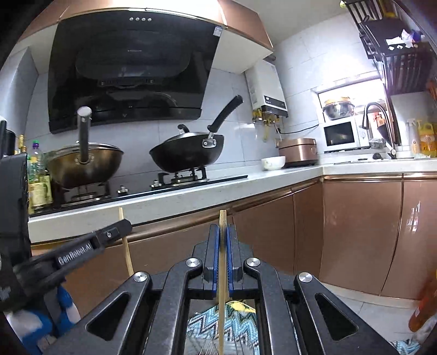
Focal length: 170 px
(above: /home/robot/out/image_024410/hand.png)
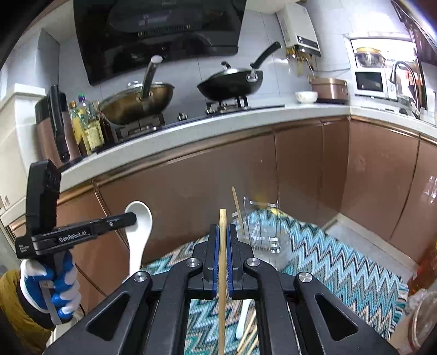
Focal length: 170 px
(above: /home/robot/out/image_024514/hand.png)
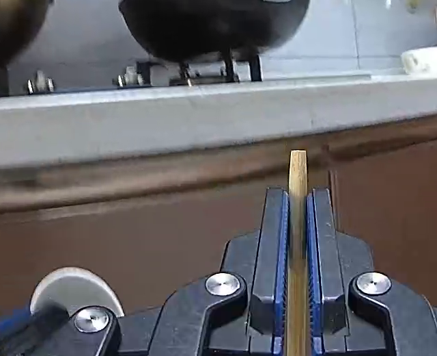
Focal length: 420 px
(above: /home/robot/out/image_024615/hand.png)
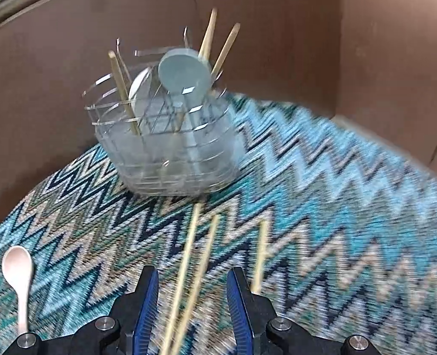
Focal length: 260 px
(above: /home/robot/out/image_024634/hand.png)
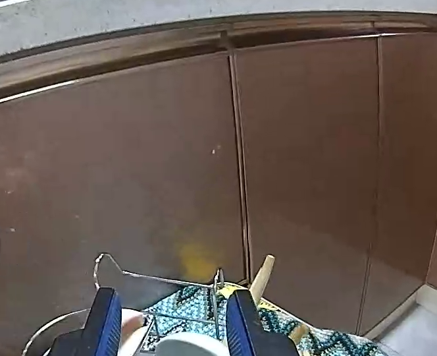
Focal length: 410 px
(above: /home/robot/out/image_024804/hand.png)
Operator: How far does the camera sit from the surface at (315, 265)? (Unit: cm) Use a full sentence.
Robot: From the look of it, the surface at (315, 265) is 62.3cm from the camera.
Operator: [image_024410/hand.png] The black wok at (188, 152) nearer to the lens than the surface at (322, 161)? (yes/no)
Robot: yes
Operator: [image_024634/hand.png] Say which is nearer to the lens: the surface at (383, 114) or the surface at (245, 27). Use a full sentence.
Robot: Of the surface at (245, 27) and the surface at (383, 114), the one nearer the lens is the surface at (245, 27).
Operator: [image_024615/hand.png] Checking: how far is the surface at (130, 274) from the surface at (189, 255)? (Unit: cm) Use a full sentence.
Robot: Measured in 3D, the distance from the surface at (130, 274) to the surface at (189, 255) is 5.1cm.
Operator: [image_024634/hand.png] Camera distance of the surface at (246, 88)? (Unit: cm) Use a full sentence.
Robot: Seen from the camera, the surface at (246, 88) lies at a depth of 62.0cm.
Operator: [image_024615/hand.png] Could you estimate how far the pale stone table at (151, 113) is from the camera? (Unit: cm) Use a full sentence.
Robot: The camera sees the pale stone table at (151, 113) at a depth of 31.1cm.
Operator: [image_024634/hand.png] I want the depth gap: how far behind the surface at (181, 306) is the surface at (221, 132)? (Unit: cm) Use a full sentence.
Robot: Seen from the camera, the surface at (221, 132) lies further off than the surface at (181, 306) by about 6.4cm.
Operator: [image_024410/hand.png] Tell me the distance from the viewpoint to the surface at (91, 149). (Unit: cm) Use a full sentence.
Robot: From where the picture was taken, the surface at (91, 149) is about 36.5cm away.
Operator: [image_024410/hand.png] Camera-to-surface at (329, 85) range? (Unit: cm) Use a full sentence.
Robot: The camera is separated from the surface at (329, 85) by 103.0cm.
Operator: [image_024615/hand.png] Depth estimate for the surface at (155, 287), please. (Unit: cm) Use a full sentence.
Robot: Relative to the camera, the surface at (155, 287) sits at a depth of 33.6cm.
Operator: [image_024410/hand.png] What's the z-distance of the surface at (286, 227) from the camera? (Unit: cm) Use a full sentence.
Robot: The distance between the lens and the surface at (286, 227) is 57.6cm.
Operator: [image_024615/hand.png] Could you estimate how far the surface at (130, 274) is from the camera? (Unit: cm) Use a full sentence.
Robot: The z-distance from the camera to the surface at (130, 274) is 32.7cm.
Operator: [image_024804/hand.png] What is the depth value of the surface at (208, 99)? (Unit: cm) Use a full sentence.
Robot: The surface at (208, 99) is at a depth of 42.1cm.
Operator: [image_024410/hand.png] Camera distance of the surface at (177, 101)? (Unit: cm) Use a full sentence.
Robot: In camera coordinates, the surface at (177, 101) has a depth of 82.1cm.
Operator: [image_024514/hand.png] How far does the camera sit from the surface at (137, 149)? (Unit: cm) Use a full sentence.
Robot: The distance between the lens and the surface at (137, 149) is 36.7cm.
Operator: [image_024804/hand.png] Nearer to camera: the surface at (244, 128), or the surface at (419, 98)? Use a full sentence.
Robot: Between the surface at (419, 98) and the surface at (244, 128), the nearer to the camera turns out to be the surface at (244, 128).
